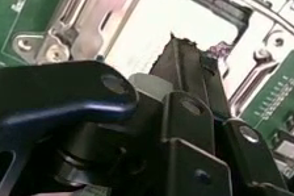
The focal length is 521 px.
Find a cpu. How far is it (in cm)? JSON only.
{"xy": [167, 16], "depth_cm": 18.6}
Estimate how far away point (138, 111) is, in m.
0.12
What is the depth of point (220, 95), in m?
0.14
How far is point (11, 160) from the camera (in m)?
0.10
